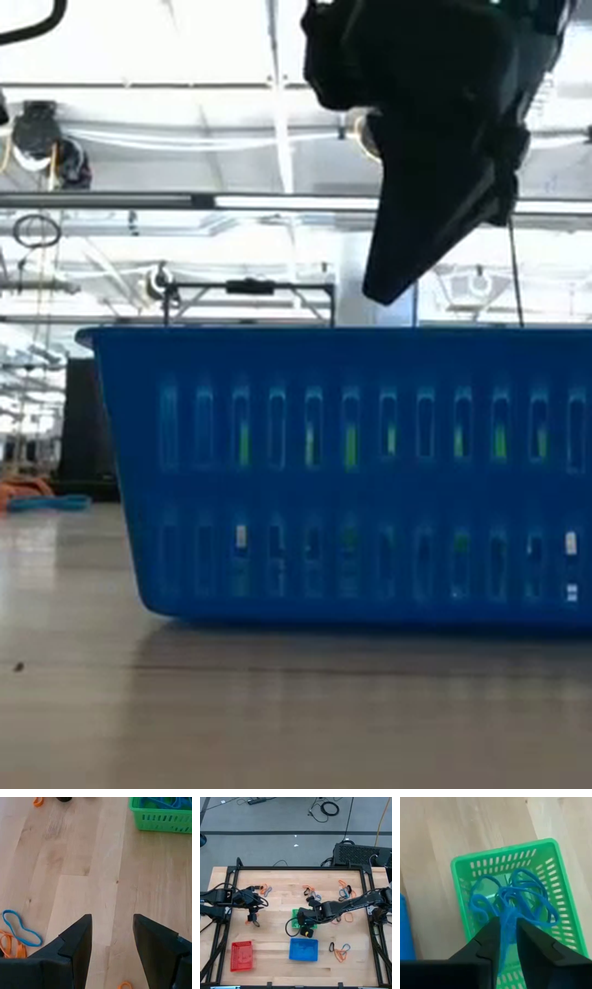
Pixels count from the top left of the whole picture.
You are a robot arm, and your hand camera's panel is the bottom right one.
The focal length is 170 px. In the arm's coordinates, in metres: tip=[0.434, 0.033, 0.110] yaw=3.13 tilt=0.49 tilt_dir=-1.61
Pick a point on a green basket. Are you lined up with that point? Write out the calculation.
Green basket: at (516, 898)
Spot straight below the gripper: (500, 919)
Gap right in the image ≈ 0.020 m
Gap up in the image ≈ 0.026 m
Image right, in the arm's axes = (cos(yaw), sin(yaw)) = (cos(3.13), sin(3.13)) = (-1.000, 0.012)
Image up, in the arm's axes = (-sin(yaw), cos(yaw)) = (-0.012, -1.000)
Move = gap right * image right + gap up * image up = 0.020 * (-1.000, 0.012) + 0.026 * (-0.012, -1.000) = (-0.020, -0.026) m
New position = tip + move = (0.434, 0.033) + (-0.020, -0.026) = (0.414, 0.007) m
Distance to move = sqrt((-0.020)^2 + (-0.026)^2) = 0.033 m
Lined up (within 0.02 m)? 0.033 >= 0.02, so no
